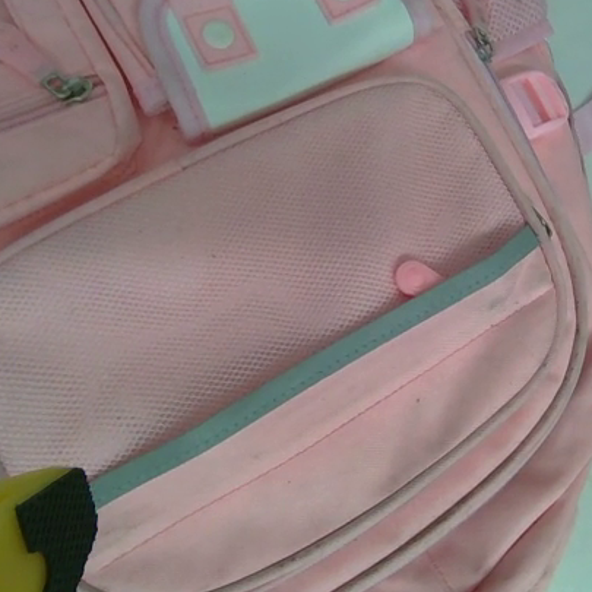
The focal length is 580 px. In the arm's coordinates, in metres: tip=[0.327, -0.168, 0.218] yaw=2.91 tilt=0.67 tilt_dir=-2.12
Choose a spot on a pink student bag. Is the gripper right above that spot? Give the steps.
Pink student bag: at (247, 244)
Spot straight below the gripper: (298, 438)
Offset right in the picture ≈ -0.020 m
Offset up in the picture ≈ 0.070 m
Picture right, in the arm's axes = (cos(yaw), sin(yaw)) = (cos(2.91), sin(2.91)) = (-0.973, 0.230)
Picture up, in the arm's axes = (-sin(yaw), cos(yaw)) = (-0.230, -0.973)
Move = offset right · picture right + offset up · picture up = -0.020 · (-0.973, 0.230) + 0.070 · (-0.230, -0.973) = (0.003, -0.073) m
New position = tip + move = (0.327, -0.168) + (0.003, -0.073) = (0.330, -0.241) m
Length of the move = √(0.003² + (-0.073)²) = 0.073 m
Lined up (within 0.02 m)? 0.073 ≥ 0.02, so no
